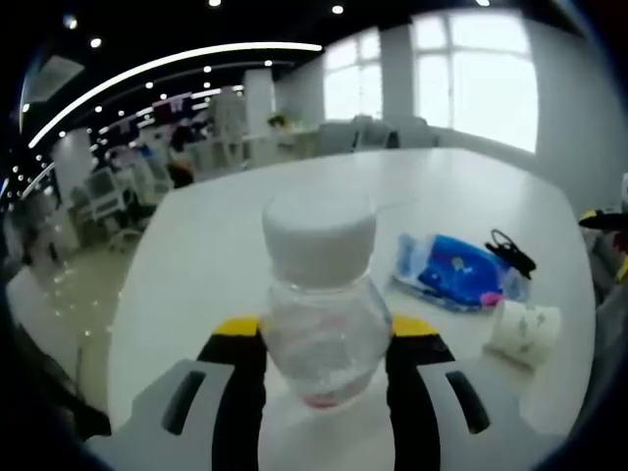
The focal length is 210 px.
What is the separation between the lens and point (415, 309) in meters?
0.22

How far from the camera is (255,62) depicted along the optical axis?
372.4cm

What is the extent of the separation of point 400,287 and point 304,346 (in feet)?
0.69

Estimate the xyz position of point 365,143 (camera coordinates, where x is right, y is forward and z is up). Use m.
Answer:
(0.503, 2.235, 1.009)

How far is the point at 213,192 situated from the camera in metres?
0.61

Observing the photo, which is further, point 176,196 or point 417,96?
point 417,96

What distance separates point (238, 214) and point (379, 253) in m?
0.32

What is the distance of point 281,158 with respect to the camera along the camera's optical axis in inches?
123.09

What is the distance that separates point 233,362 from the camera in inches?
2.53

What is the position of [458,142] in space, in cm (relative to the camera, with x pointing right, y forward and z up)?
(170.5, 202.2, 109.9)

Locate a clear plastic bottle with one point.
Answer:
(322,303)

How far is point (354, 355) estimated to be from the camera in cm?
7.4

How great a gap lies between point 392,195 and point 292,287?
51.2cm

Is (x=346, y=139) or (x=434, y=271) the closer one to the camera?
(x=434, y=271)

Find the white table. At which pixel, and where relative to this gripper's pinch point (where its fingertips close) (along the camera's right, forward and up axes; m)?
(216, 235), offset (-0.208, 0.253, 0.040)

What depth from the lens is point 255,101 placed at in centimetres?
449.7

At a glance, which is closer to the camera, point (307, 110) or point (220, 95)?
point (220, 95)

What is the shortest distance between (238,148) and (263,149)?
670mm

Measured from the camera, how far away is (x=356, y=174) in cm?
70.9
